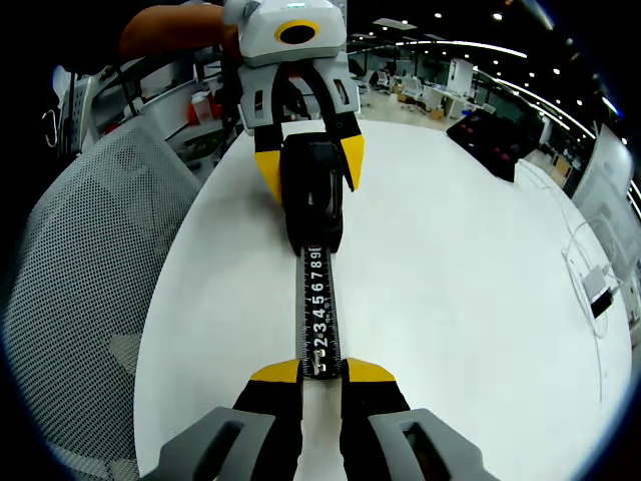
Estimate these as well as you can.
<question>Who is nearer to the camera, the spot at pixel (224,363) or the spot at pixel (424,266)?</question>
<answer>The spot at pixel (224,363)</answer>
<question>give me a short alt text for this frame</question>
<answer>Two grippers face each other over a white table with a black tape measure pulled out between them.</answer>
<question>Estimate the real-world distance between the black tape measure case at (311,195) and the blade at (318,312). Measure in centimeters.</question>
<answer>Roughly 8.5 centimetres</answer>
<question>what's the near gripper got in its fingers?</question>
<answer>The end of the tape measure's blade</answer>
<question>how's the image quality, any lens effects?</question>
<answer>Wide fisheye view, dark corners, bright tabletop</answer>
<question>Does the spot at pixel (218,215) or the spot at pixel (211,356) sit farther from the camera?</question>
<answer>The spot at pixel (218,215)</answer>
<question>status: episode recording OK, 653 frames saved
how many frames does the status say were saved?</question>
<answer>The status says 653 frames were saved.</answer>
